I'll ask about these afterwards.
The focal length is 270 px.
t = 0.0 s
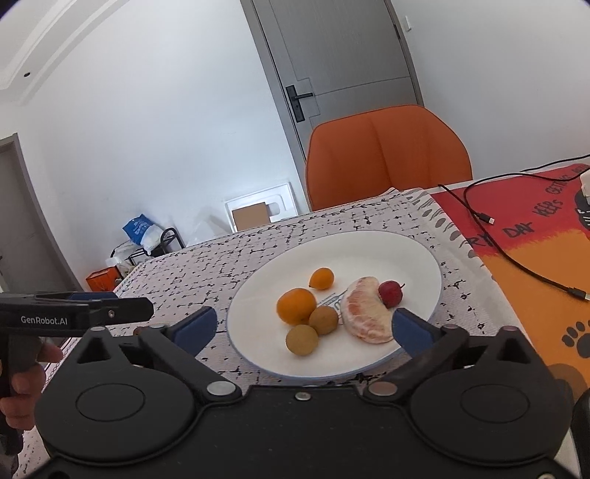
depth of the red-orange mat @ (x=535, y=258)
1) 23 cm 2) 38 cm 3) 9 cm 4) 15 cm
1
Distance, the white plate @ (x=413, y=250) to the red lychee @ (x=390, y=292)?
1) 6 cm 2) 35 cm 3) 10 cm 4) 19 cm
1
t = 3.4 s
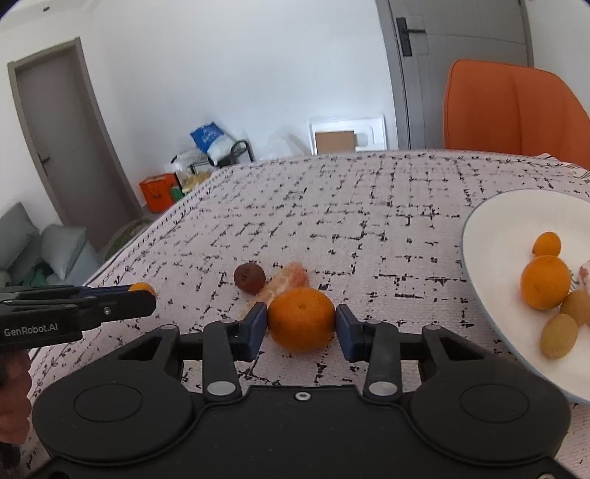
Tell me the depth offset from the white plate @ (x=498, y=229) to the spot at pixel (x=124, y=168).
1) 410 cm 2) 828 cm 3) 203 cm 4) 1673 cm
3
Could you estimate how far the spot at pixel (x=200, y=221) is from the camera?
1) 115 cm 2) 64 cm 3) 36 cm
3
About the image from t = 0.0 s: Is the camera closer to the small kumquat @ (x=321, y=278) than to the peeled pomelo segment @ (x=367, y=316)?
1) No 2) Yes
1
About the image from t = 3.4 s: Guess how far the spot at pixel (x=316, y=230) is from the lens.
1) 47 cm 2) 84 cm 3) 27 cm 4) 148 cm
3
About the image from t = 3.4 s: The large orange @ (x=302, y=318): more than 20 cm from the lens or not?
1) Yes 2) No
2
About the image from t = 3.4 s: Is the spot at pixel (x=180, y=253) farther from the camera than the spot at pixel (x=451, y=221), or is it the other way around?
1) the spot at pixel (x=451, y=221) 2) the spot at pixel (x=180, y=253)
2
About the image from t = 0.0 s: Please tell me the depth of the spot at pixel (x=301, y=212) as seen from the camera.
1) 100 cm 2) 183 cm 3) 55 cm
2
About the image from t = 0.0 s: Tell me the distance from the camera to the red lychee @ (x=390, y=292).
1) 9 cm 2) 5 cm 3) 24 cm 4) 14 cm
3
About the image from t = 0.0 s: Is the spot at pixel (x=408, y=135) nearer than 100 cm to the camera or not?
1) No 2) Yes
2
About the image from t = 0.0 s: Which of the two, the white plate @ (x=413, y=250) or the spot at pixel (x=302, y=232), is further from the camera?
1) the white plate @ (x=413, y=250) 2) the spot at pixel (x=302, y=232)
2
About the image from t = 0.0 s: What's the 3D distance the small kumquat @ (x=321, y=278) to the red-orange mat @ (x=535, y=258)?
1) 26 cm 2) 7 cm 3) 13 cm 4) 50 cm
1
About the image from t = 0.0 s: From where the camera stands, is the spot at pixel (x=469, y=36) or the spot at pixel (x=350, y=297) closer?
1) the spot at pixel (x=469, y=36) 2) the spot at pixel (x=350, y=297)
2
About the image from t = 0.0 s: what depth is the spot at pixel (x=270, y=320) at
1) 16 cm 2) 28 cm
2
